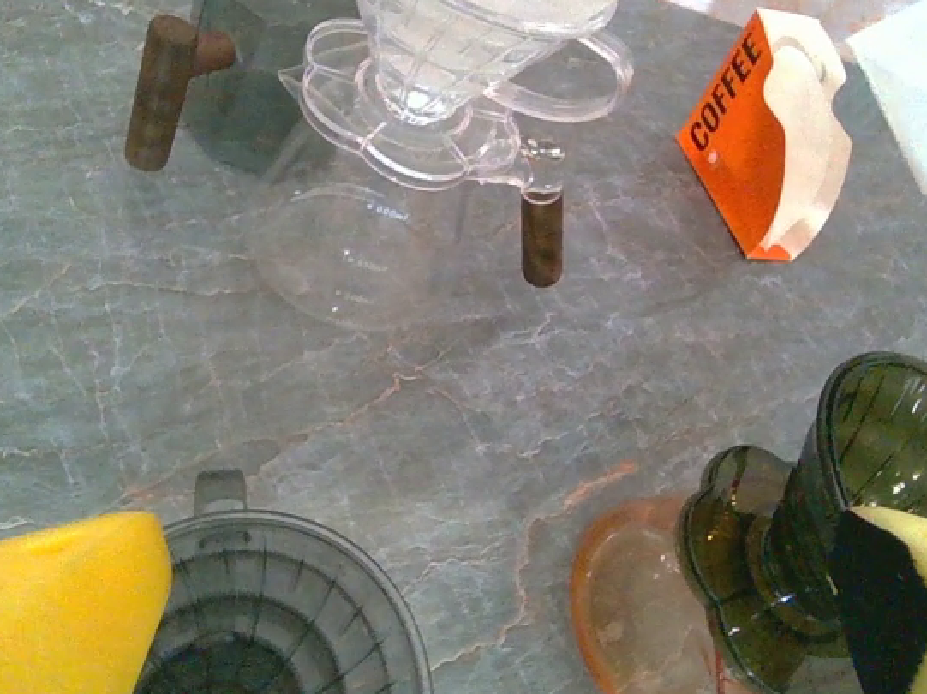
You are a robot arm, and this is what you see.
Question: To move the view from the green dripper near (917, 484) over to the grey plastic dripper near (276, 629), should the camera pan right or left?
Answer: Left.

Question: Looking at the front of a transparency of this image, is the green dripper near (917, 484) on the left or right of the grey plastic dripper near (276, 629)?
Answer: Right.

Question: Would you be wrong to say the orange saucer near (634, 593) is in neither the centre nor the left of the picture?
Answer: No.

